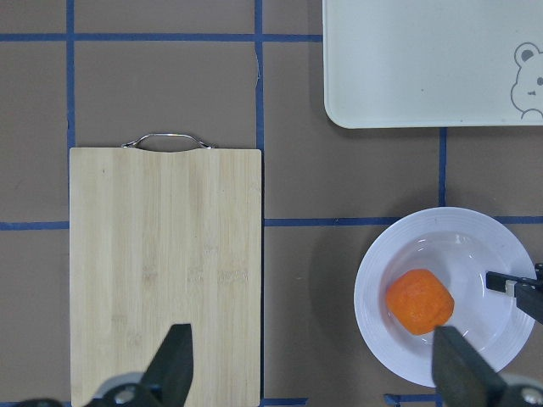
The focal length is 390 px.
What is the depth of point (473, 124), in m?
0.514
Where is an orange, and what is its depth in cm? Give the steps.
Location: (421, 303)
Endpoints: (399, 320), (441, 283)
Apparent span = √((441 - 399)² + (320 - 283)²) = 56 px
True span ≈ 6.8 cm
Depth = focal length · true span / apparent span = 390 · 6.8 / 56 = 47.4 cm
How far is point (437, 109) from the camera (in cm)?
51.2
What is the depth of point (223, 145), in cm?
50.7
